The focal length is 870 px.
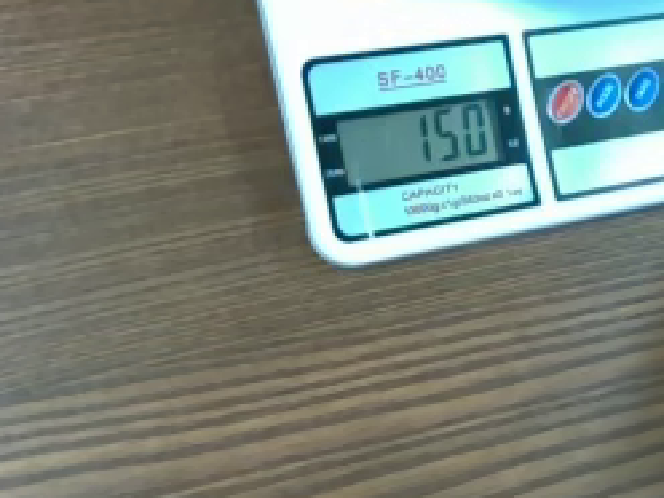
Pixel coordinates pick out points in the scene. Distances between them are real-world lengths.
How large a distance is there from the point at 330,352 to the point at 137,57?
0.353 feet

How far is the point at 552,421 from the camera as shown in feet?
0.896

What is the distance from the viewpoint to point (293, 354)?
0.265 meters

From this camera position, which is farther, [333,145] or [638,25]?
[638,25]

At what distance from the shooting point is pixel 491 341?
275mm

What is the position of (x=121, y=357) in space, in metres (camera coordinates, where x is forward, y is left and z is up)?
(0.258, 0.059, -0.032)

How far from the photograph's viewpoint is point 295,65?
26.2cm

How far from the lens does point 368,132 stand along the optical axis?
26.4 centimetres

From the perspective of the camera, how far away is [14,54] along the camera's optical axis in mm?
271

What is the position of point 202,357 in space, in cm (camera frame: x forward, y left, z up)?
(26.1, 3.7, -3.2)

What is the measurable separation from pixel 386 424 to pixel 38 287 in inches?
4.28

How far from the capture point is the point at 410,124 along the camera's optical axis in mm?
266

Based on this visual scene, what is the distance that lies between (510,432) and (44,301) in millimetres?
145

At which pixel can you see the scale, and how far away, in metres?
[416, 132], 0.266 metres

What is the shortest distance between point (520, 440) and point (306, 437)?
0.224ft

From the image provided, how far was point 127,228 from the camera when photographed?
26.6cm
